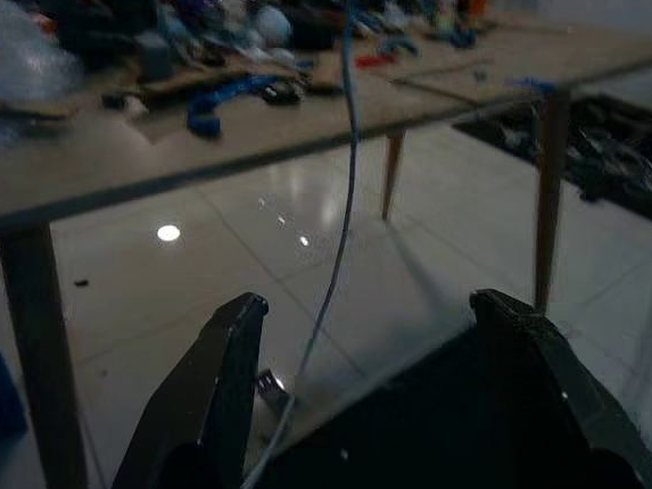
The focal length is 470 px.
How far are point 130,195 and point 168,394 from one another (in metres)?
0.348

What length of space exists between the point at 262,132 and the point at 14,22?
0.262 metres

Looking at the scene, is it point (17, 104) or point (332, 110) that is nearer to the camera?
point (17, 104)

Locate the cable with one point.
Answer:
(344,237)

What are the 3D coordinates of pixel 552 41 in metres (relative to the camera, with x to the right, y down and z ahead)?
(0.432, -0.387, 0.863)

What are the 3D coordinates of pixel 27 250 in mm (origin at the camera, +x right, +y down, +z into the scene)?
(-294, 6, 458)

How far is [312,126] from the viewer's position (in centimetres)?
49.3

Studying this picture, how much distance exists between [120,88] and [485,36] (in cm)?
66.7

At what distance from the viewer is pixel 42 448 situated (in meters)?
0.582

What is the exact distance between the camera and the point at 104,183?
14.93 inches

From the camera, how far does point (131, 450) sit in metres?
0.074

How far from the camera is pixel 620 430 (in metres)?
0.066

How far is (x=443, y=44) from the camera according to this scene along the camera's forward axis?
2.646 ft

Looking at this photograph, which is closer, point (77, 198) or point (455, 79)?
point (77, 198)

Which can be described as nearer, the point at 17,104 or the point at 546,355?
the point at 546,355

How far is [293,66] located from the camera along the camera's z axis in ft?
2.068

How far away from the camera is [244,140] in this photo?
458 millimetres

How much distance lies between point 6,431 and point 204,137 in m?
0.816
